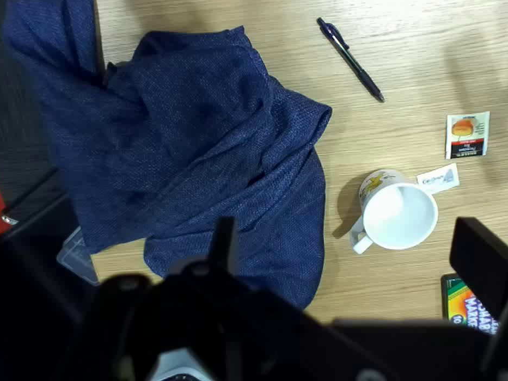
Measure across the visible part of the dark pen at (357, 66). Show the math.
Physical span ≈ 14.2 cm
Edge pixels: (319, 17), (384, 101)
Span in pixels = sqrt((384 - 319)^2 + (101 - 17)^2) = 106 px
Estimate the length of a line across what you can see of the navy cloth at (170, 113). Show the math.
Physical span ≈ 29.4 cm
Edge pixels: (140, 237), (190, 34)
Span in pixels = sqrt((190 - 140)^2 + (237 - 34)^2) = 209 px
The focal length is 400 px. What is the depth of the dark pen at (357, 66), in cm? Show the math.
Depth = focal length * physical span / span in pixels = 400 * 14.2 / 106 = 53.6 cm
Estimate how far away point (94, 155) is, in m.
0.551
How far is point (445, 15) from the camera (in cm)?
51.3
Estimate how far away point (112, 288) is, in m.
0.105
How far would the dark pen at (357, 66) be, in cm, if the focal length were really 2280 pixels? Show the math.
Depth = focal length * physical span / span in pixels = 2280 * 14.2 / 106 = 305.4 cm
